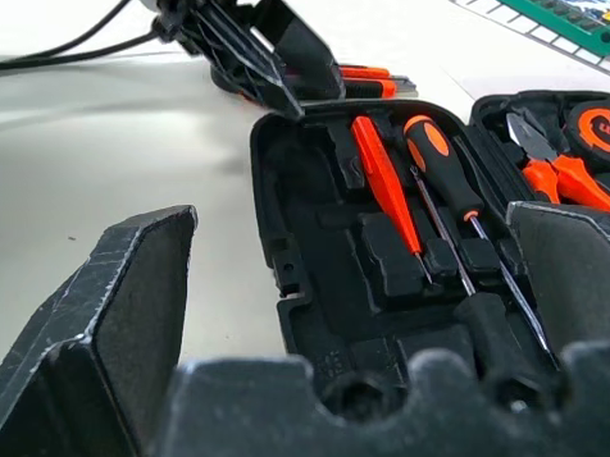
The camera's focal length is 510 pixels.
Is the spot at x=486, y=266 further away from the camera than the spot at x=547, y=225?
yes
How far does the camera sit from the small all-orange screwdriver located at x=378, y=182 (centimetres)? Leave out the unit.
28.2
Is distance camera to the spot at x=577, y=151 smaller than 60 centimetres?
yes
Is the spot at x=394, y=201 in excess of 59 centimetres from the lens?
no
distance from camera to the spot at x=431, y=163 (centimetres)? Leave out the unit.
29.4
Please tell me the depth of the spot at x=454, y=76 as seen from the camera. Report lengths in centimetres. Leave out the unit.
40.4
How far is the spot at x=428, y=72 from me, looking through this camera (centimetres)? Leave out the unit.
40.4
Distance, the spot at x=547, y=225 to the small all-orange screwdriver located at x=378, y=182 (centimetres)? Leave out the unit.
19.9
